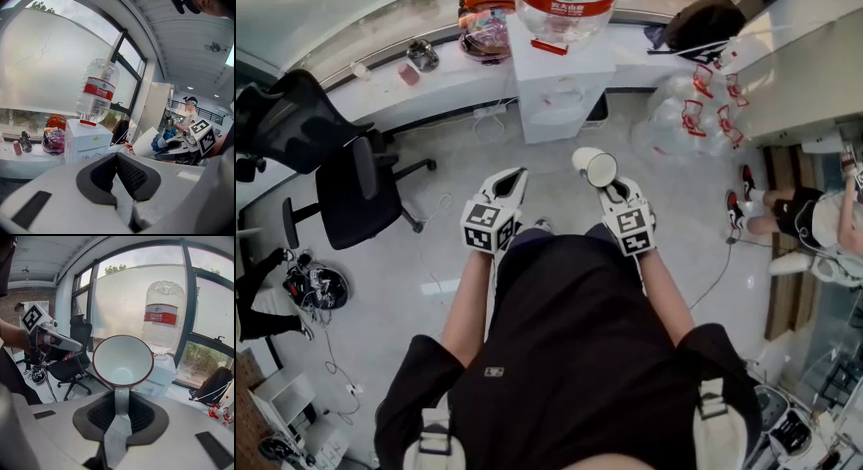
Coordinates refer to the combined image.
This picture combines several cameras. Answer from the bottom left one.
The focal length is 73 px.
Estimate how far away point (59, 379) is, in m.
0.68
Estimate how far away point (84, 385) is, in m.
1.05
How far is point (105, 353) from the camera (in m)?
0.11
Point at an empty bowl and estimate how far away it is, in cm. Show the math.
Position in the image: (122, 360)
Edge pixels: (92, 360), (153, 360)
Size in the image = 153 - 92 = 61 px
Actual size ~ 8.7 cm
Distance = focal length * actual size / size in the image = 73 * 8.7 / 61 = 10.4 cm
